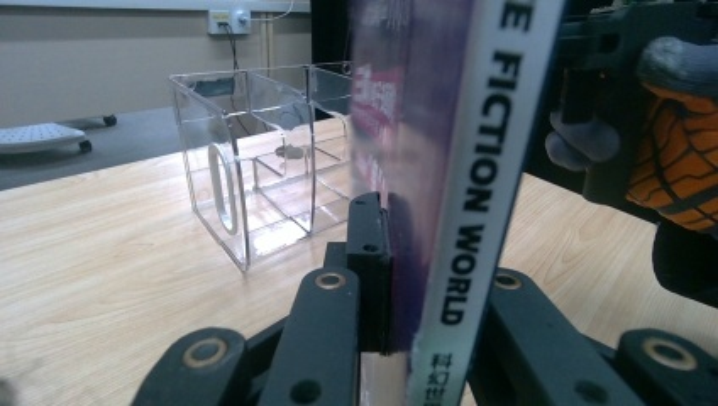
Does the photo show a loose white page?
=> no
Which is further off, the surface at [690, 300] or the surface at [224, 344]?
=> the surface at [690, 300]
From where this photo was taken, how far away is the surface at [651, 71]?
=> 15.5 cm
